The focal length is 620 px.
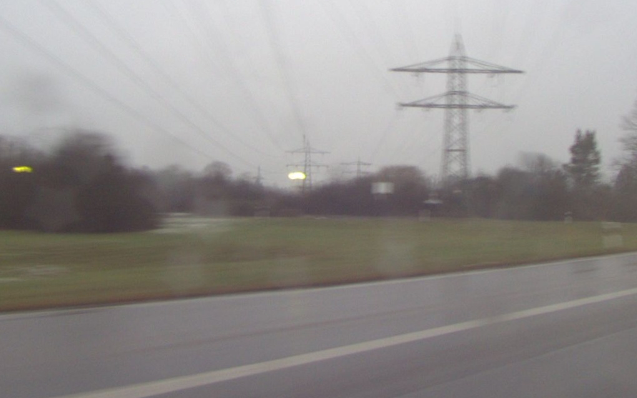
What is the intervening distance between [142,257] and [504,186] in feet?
169

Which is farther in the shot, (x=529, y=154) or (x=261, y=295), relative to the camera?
(x=529, y=154)

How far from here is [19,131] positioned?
137ft

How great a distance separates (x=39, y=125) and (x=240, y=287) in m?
33.0

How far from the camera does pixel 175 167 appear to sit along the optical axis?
68718 millimetres

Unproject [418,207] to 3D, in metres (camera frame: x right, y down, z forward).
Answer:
(11.58, 0.96, 72.26)

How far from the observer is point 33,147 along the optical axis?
133ft

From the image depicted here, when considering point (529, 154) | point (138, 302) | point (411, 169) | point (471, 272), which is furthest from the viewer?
point (411, 169)

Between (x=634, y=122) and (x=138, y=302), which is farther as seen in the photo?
(x=634, y=122)

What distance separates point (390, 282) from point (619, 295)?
4.17 m

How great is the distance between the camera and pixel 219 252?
3329 cm

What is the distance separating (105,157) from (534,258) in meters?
27.6

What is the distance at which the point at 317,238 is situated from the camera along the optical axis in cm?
3761

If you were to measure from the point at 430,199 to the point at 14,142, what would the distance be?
40885 mm

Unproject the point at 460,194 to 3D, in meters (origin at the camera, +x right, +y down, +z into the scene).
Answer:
(17.33, -0.55, 75.67)

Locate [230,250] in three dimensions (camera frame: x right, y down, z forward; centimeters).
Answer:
(-472, 270, 3342)

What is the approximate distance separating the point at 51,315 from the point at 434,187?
195 ft

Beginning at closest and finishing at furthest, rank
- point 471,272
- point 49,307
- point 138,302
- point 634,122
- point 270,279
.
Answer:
point 49,307 → point 138,302 → point 270,279 → point 471,272 → point 634,122

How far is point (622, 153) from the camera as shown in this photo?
55.6 meters

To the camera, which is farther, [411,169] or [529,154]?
[411,169]

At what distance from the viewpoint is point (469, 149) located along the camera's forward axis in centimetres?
7108

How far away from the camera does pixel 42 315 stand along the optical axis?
892cm

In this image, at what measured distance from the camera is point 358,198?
224ft
